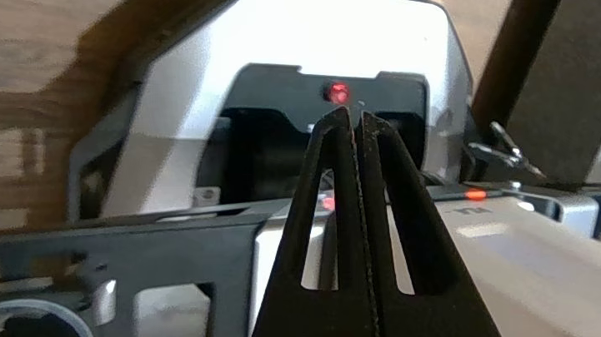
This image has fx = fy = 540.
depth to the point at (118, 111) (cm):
61
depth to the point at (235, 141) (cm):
70
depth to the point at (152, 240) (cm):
36
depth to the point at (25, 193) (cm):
87
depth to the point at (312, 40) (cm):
62
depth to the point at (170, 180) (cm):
64
